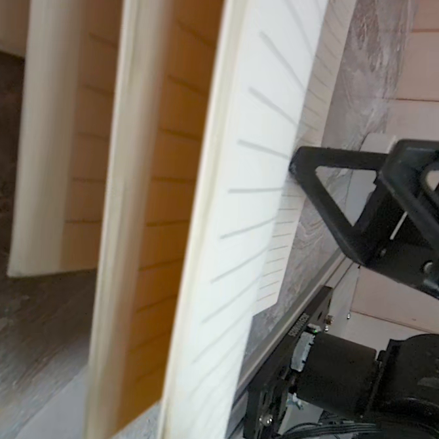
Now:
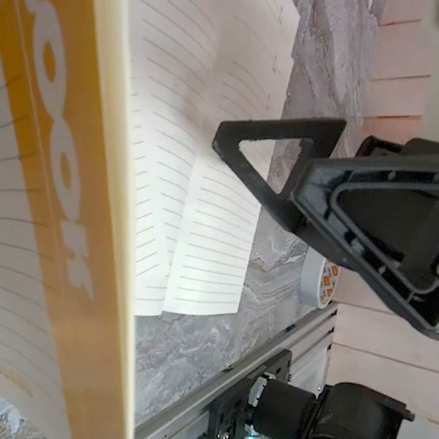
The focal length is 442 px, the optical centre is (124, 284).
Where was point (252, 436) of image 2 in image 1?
[294, 404]
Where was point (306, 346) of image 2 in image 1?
[341, 274]
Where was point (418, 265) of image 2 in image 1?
moved
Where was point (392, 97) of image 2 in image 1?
out of view
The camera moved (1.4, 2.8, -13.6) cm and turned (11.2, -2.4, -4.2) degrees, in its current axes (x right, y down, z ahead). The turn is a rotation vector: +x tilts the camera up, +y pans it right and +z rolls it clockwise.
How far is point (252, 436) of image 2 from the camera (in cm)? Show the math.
In image 1: (294, 404)
Lens distortion: small, but non-square pixels can throw off triangulation
Depth by eye ≈ 51.8 cm
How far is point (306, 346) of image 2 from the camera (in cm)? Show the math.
In image 1: (341, 274)
Lens distortion: small
With the camera's turn undone = (341, 274) rotated by (-11.2, 2.4, 4.2) degrees = (366, 379)
Disparity in x = 366 − 306 = 60 px
Pixels from centre = 366 − 124 = 242 px
Depth = (focal length × move right − pixels from centre × move ahead) ÷ disparity = (442 × 1.4 − 242 × (-13.6)) ÷ 60 = (618.8 − (-3291.2)) ÷ 60 = 3910 ÷ 60 = 65.2 cm
